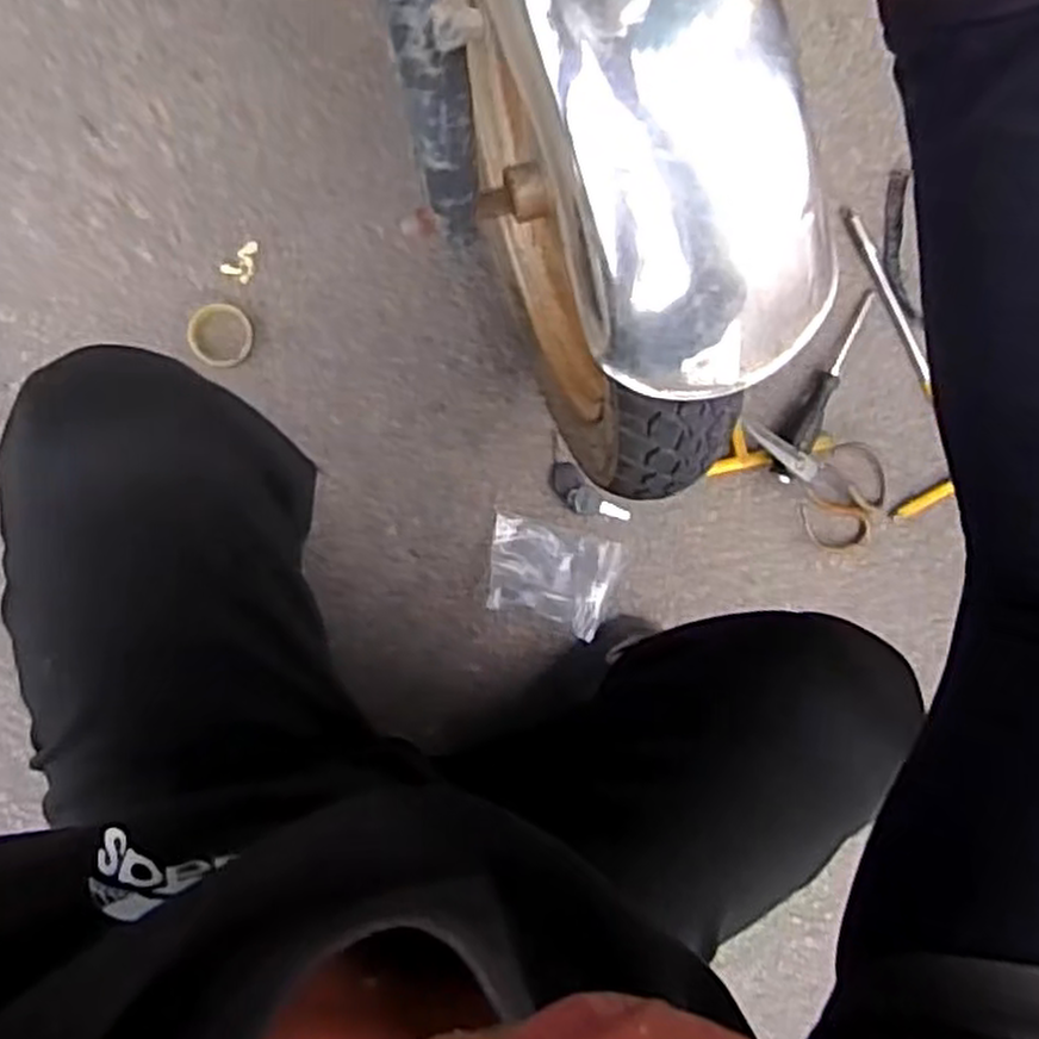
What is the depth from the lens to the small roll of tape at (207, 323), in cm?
80.4
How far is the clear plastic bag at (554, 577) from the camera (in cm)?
84.2
